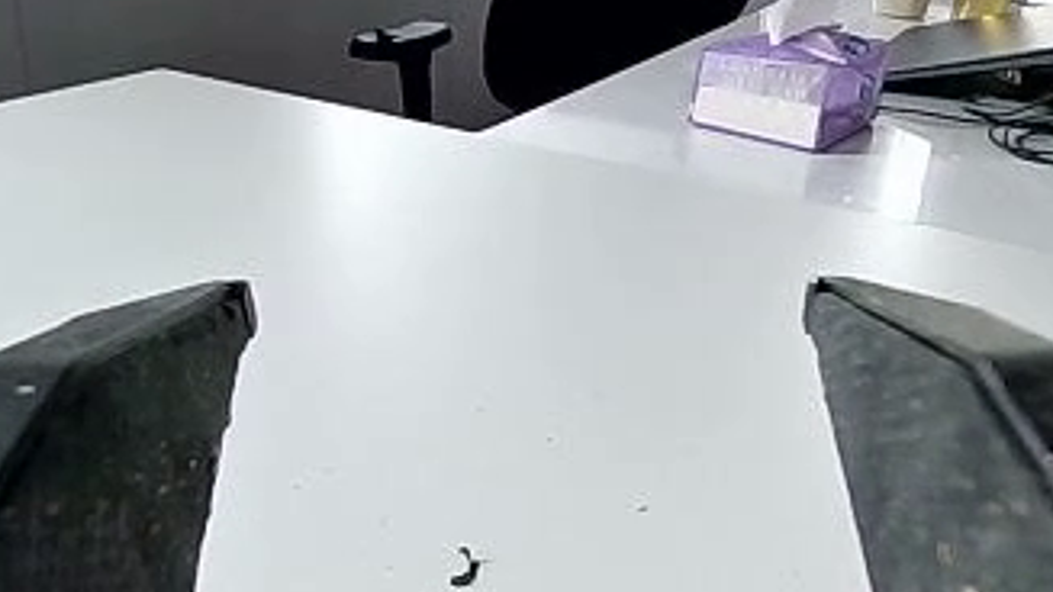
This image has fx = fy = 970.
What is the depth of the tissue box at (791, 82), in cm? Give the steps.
Real span ≈ 12.4 cm
Endpoints: (703, 63), (876, 102)
Apparent span = √((876 - 703)² + (102 - 63)²) = 177 px
Distance = focal length · real span / apparent span = 970 · 12.4 / 177 = 68.0 cm
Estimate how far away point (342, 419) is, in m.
0.32
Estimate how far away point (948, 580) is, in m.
0.07
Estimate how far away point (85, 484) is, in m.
0.07
